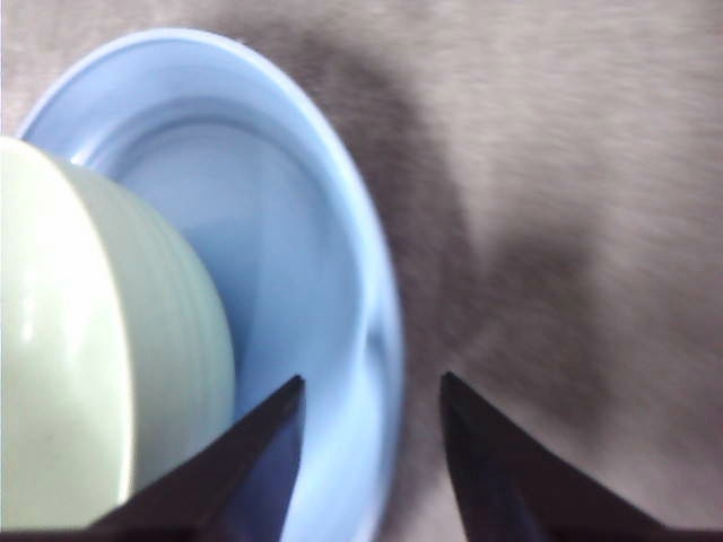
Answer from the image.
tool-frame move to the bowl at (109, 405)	9.0 cm left, then 3.5 cm down, then 4.2 cm forward.
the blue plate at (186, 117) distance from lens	18.1 cm.
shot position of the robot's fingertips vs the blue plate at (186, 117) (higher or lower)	Lower.
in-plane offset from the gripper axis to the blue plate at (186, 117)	6.6 cm left, then 5.7 cm up.
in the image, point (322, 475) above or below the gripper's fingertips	Below.
